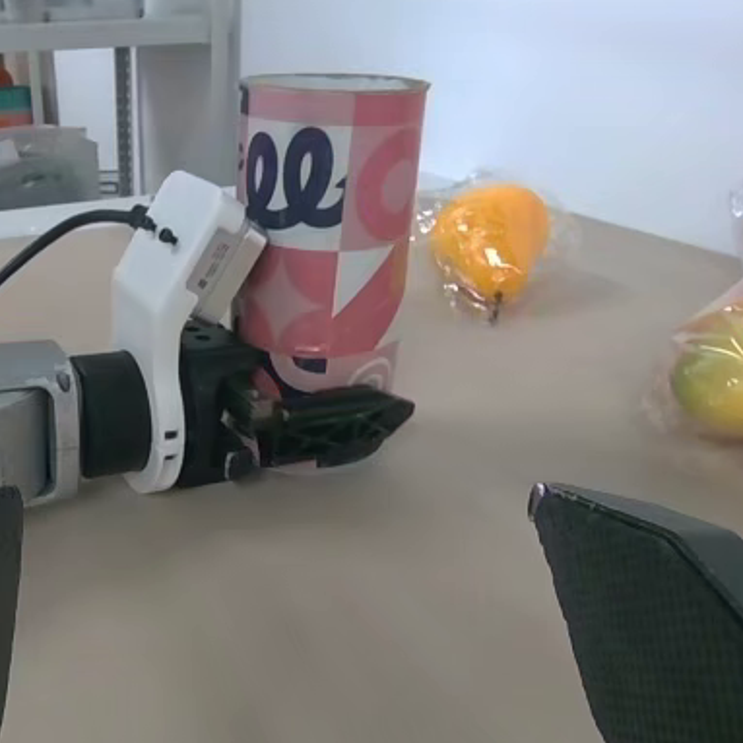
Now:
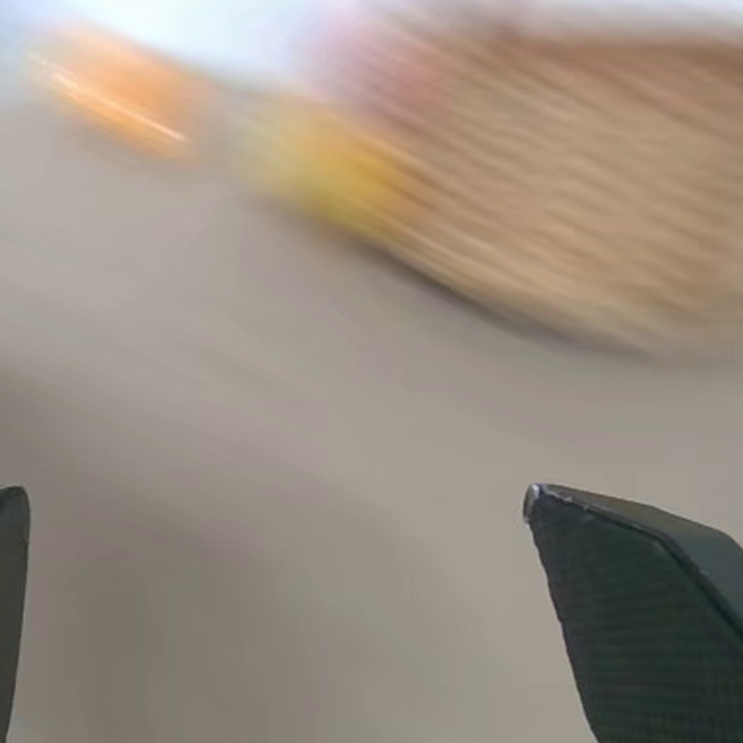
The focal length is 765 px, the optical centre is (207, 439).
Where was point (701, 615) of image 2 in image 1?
on the gripper
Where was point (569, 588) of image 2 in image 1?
on the gripper
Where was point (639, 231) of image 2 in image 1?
out of view
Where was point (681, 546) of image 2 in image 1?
on the gripper
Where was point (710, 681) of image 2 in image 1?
on the gripper
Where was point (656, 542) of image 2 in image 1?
on the gripper
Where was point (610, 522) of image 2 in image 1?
on the gripper
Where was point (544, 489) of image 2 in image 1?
on the gripper
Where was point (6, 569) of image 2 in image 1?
on the gripper
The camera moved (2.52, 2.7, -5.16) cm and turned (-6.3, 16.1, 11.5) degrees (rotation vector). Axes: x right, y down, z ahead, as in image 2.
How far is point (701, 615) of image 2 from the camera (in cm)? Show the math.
Same point in image 1: it moves with the camera, so can't triangulate
Estimated depth ~ 6.7 cm
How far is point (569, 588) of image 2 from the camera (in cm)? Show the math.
Same point in image 1: it moves with the camera, so can't triangulate
Estimated depth ~ 9.3 cm
